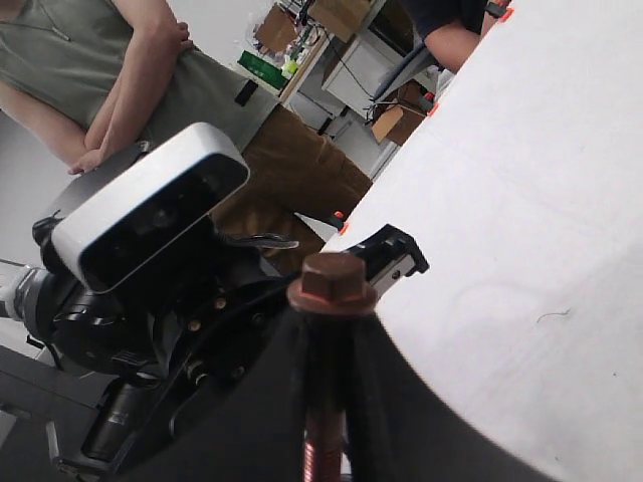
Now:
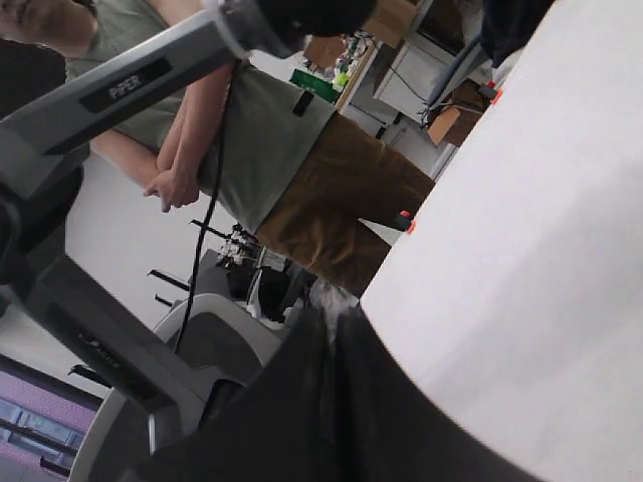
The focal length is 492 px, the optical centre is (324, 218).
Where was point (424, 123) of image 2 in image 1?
[369, 119]
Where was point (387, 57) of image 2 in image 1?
[337, 50]
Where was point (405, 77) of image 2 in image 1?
[354, 72]
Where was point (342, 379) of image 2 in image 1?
on the gripper
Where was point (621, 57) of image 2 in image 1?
[543, 91]
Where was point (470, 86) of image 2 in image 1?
[415, 88]
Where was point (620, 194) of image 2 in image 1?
[528, 223]
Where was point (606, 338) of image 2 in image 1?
[502, 360]
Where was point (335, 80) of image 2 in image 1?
[284, 67]
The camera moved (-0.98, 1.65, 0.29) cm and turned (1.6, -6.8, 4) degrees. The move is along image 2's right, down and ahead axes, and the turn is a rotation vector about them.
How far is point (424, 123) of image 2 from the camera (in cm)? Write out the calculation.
In image 1: (369, 119)
Lens distortion: small
Corrected for the turn = (369, 119) rotated by (-1.6, 6.8, -4) degrees = (422, 127)
Parallax in y = 127 - 123 = 4 px, too small to triangulate
Estimated depth: about 198.1 cm
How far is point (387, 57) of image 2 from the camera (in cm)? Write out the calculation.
In image 1: (337, 50)
Lens distortion: small
Corrected for the turn = (337, 50) rotated by (-1.6, 6.8, -4) degrees = (384, 61)
Parallax in y = 61 - 57 = 4 px, too small to triangulate
Estimated depth: about 221.9 cm
